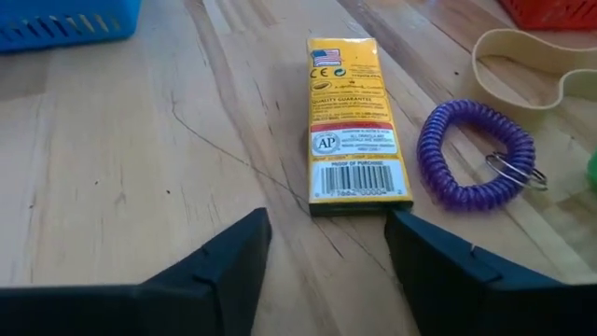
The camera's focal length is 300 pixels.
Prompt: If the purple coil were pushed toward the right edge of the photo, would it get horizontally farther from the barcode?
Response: Yes.

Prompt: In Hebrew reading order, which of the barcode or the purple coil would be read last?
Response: The barcode.

